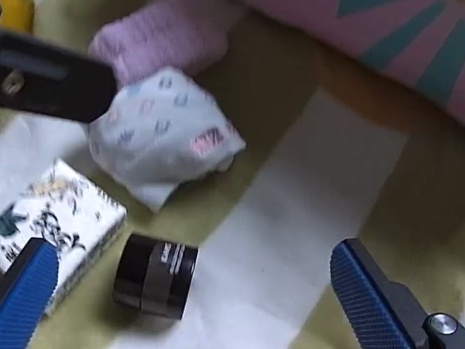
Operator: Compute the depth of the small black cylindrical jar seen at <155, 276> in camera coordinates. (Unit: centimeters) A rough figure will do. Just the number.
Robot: 15
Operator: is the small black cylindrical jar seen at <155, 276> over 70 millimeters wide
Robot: No
